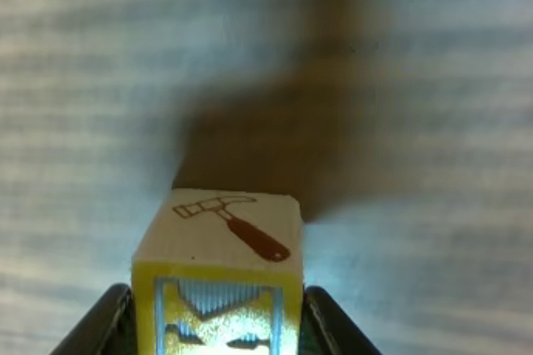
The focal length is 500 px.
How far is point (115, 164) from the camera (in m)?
0.12
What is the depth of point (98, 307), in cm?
8.2
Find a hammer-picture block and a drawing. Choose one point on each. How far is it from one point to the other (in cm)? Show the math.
Hammer-picture block: pixel (218, 264), depth: about 8.6 cm
Drawing: pixel (268, 247), depth: about 9.1 cm
Difference across the image: about 0.9 cm
Depth difference = 9.1 - 8.6 = 0.5 cm
Straight-line distance = sqrt(difference across the image^2 + depth difference^2) = sqrt(0.9^2 + 0.5^2) = 1.0 cm
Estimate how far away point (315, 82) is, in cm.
10.2
